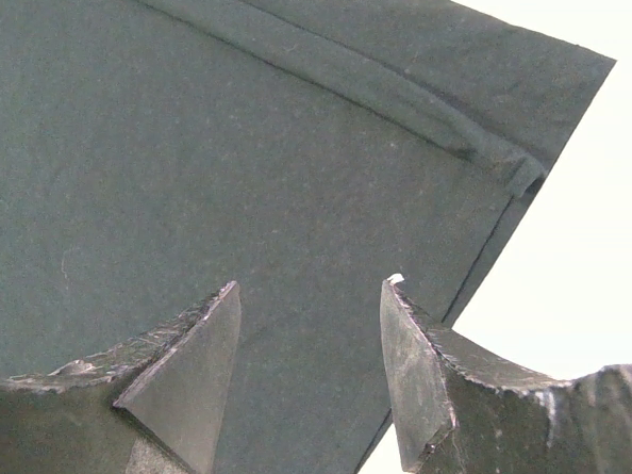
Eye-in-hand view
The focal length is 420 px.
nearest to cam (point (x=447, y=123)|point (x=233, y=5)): point (x=447, y=123)
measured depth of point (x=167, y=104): 30.8 centimeters
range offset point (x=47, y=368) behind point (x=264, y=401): 5.5 centimeters
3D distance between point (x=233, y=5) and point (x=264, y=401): 27.1 centimeters
